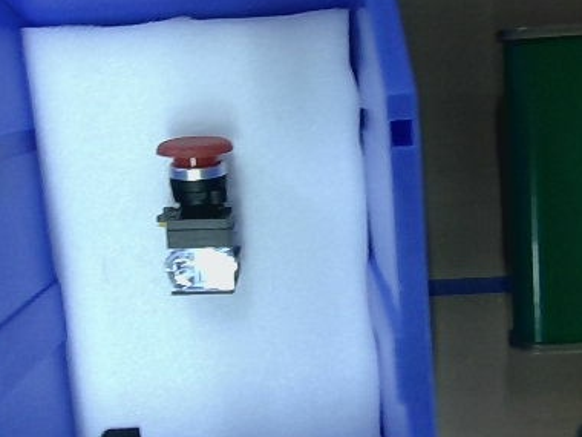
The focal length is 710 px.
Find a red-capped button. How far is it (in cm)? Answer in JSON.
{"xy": [192, 152], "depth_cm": 34.2}
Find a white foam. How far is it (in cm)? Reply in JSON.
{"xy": [253, 381], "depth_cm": 39.2}
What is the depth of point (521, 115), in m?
0.34
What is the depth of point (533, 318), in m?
0.35
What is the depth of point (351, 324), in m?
0.39
